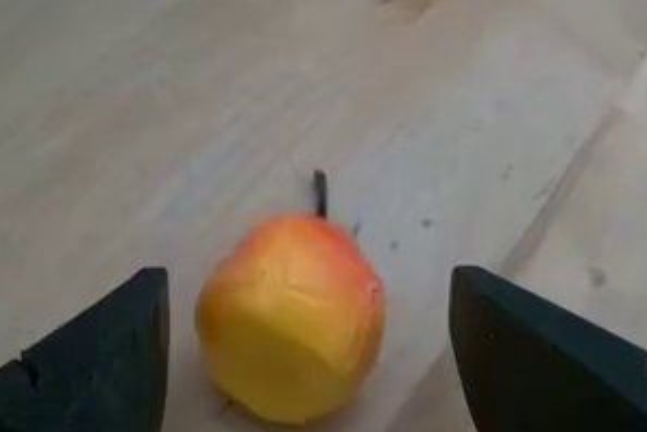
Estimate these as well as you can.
Tell me how wide the fruit is.
=> About 1.2 in, judging by the image.
Compute the depth of the fruit in camera coordinates.
=> About 3.9 in from the camera.
